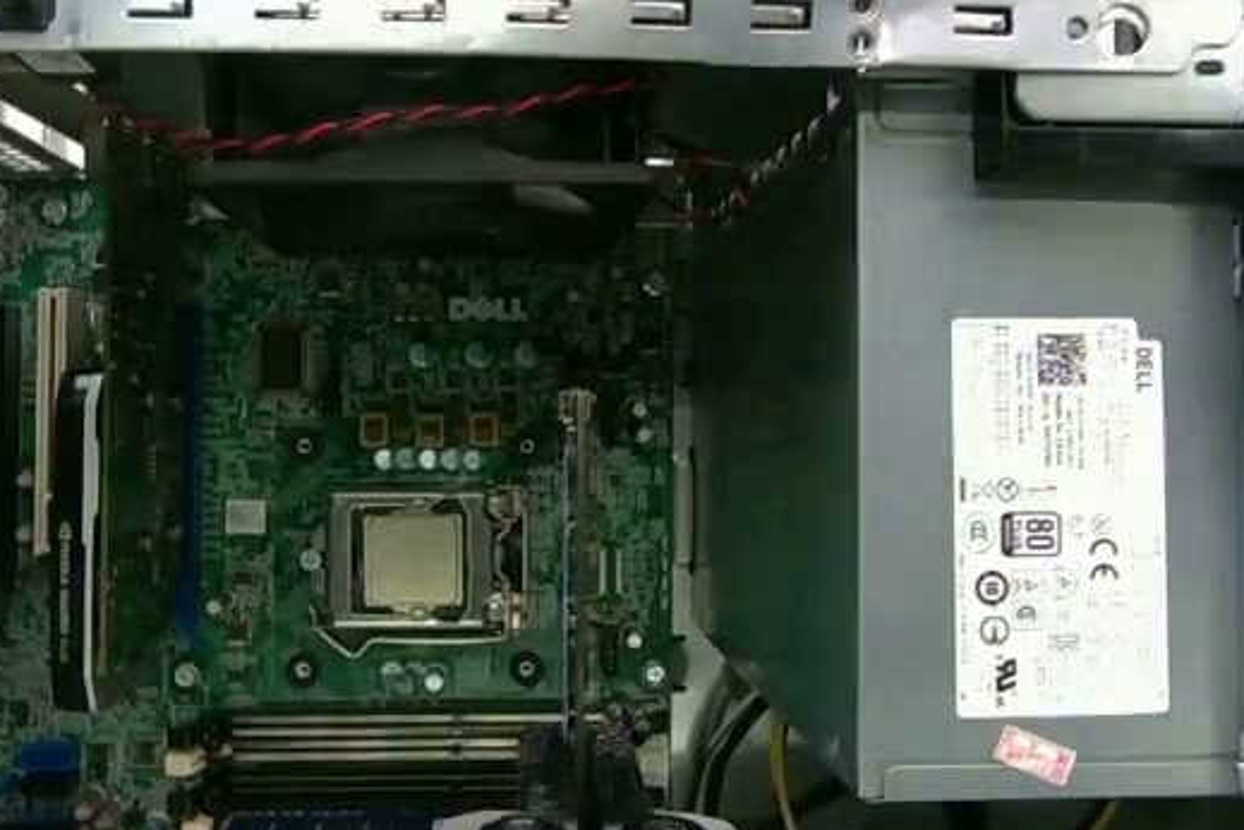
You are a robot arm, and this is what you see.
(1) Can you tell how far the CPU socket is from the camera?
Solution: 31.6 cm
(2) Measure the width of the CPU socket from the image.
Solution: 5.6 cm
